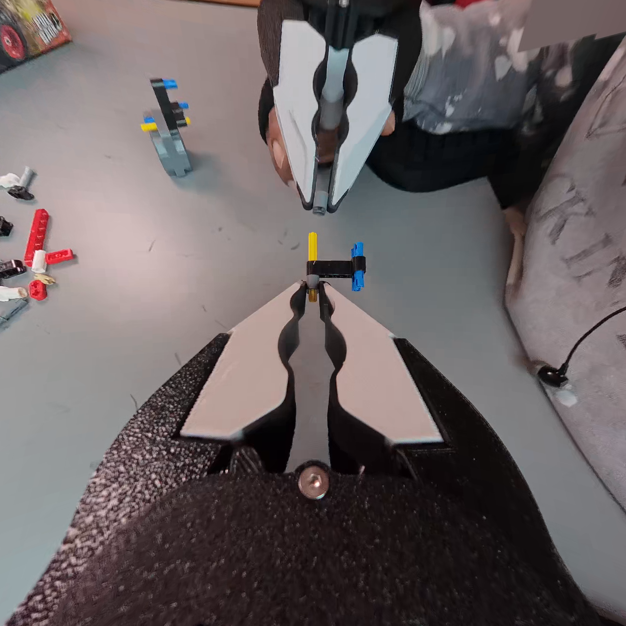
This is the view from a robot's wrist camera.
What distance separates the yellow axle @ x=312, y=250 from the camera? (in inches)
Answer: About 5.7 inches.
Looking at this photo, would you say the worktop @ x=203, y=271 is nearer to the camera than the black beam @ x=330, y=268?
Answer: no
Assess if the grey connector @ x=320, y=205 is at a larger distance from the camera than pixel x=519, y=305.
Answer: no
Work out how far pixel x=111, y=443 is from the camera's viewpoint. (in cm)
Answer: 15.0 centimeters, roughly.
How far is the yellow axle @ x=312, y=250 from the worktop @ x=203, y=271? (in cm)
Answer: Roughly 10.5 centimeters.
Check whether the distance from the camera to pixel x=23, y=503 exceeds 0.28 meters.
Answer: no
